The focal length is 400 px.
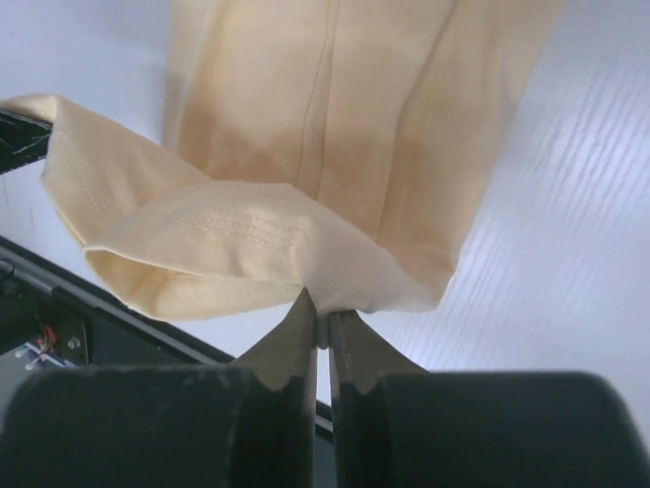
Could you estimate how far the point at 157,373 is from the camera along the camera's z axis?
34mm

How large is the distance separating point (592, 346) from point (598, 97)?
0.142m

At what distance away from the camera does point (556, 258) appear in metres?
0.227

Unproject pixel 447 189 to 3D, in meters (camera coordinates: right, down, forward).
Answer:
(0.073, -0.033, 0.237)

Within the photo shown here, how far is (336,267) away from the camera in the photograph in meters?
0.137

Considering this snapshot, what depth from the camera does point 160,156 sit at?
0.227 m

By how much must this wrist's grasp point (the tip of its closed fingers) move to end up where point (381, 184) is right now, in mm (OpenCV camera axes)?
(37, -56, 101)

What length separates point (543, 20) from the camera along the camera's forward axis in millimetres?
192

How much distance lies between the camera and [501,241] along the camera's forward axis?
236 mm

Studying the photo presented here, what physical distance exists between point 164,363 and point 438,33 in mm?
384

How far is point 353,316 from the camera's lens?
0.363 ft

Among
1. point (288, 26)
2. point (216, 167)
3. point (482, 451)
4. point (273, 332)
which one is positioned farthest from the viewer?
point (216, 167)

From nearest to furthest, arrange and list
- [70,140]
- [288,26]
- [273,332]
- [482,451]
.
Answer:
[482,451]
[273,332]
[70,140]
[288,26]

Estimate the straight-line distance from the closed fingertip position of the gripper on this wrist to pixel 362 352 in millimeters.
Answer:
66

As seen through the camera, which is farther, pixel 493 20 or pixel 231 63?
pixel 231 63

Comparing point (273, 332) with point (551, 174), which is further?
point (551, 174)

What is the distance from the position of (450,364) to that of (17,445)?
28.1cm

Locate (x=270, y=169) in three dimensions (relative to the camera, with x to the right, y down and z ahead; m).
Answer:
(-0.038, -0.053, 0.278)

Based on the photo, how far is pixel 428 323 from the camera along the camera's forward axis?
275 mm

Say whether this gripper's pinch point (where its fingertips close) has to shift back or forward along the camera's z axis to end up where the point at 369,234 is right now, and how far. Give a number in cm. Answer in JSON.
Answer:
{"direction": "forward", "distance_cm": 11.2}

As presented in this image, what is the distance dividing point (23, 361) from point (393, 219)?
552mm

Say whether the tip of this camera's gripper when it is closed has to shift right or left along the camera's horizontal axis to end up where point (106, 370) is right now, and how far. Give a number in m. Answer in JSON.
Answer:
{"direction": "left", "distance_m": 0.018}

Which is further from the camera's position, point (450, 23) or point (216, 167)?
point (216, 167)

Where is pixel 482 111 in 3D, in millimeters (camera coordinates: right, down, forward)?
(86, -73, 216)

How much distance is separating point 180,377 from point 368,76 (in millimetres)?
232

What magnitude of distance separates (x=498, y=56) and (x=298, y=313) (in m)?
0.178

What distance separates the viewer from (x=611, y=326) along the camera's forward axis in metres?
0.228
